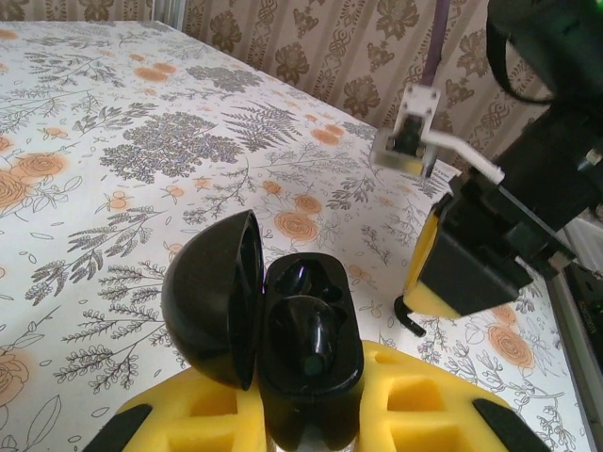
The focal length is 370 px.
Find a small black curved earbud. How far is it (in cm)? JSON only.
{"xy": [408, 321], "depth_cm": 27.2}
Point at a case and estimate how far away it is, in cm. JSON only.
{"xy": [311, 348], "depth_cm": 6.1}
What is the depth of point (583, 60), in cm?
16.2
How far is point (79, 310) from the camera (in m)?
0.20
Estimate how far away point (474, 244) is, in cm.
21.8
